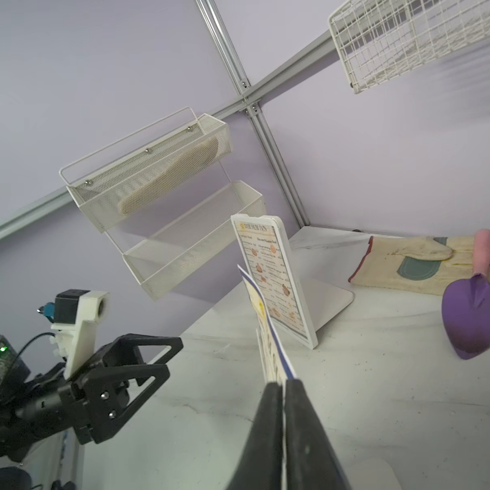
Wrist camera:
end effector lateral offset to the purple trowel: Right 247 mm.
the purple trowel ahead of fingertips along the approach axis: 217 mm.
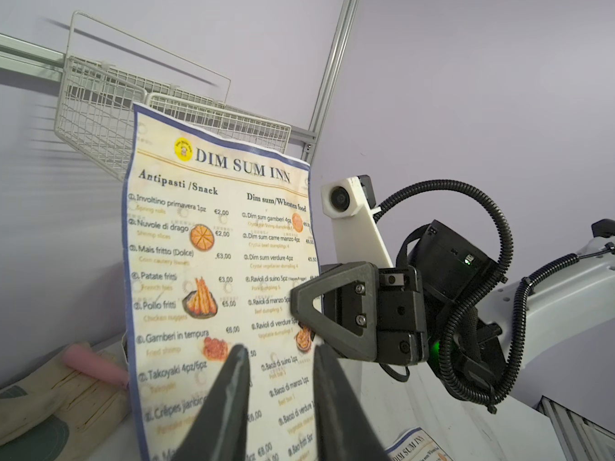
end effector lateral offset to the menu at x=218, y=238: Left 38 mm.
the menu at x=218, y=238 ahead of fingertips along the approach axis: 79 mm.
